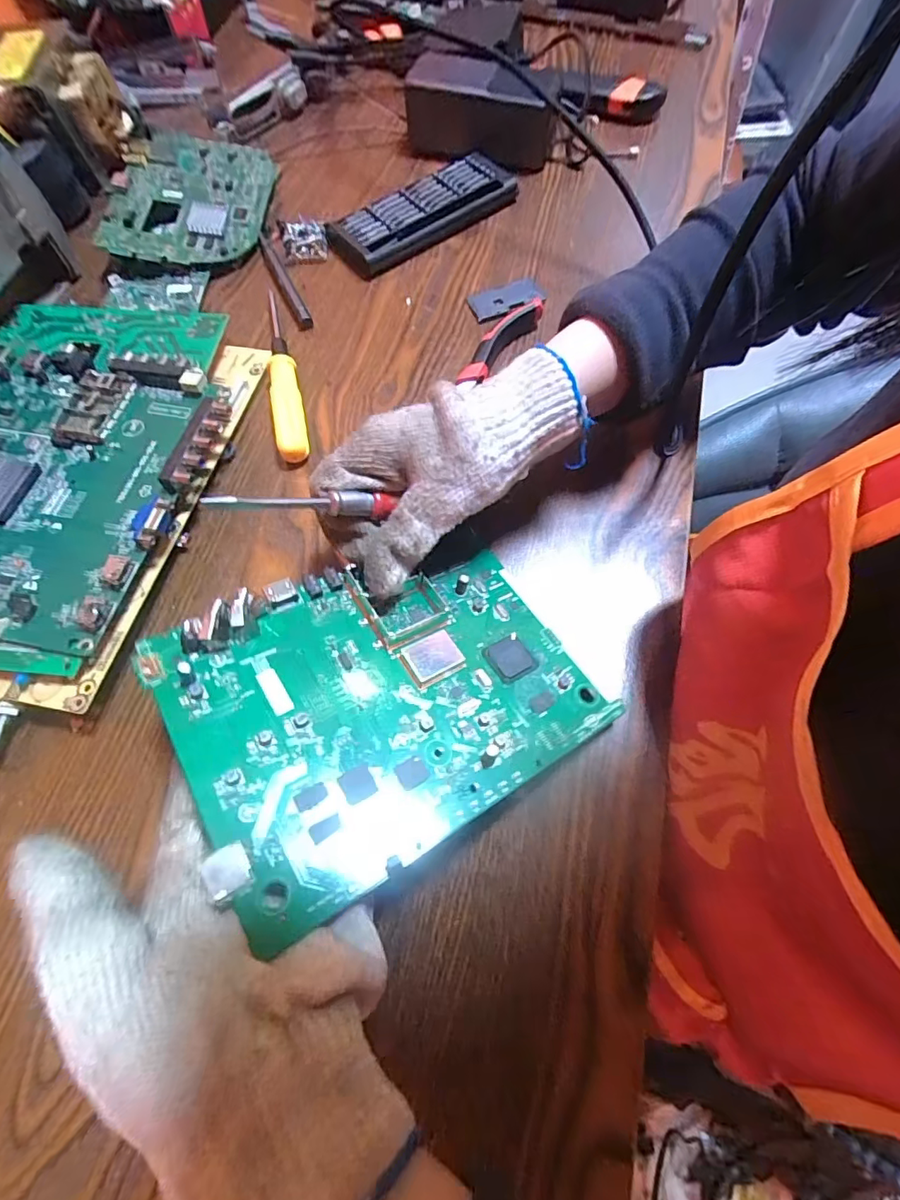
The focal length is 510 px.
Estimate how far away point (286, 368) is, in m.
0.353
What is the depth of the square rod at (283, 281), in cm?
40.7
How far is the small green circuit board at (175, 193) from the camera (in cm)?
42.6
